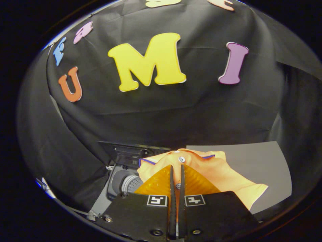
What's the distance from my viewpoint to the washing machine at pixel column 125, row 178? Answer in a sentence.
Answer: The washing machine at pixel column 125, row 178 appears at a camera distance of 56.9cm.
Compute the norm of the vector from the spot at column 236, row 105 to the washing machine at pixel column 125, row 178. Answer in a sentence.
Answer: Measured in 3D, the distance from the spot at column 236, row 105 to the washing machine at pixel column 125, row 178 is 87.1cm.
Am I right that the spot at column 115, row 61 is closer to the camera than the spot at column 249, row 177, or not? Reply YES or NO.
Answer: NO
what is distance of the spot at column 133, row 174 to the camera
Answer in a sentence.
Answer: Seen from the camera, the spot at column 133, row 174 lies at a depth of 56.3cm.
